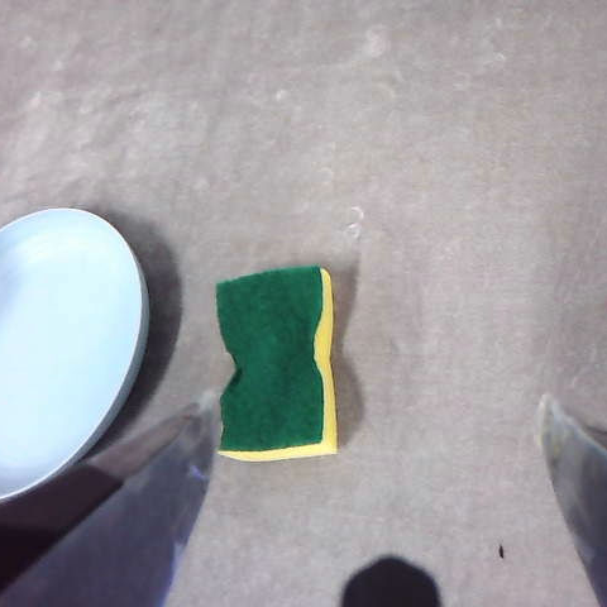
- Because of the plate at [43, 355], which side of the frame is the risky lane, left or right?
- left
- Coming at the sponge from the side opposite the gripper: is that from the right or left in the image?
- left
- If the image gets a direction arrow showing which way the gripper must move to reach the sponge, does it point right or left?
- left
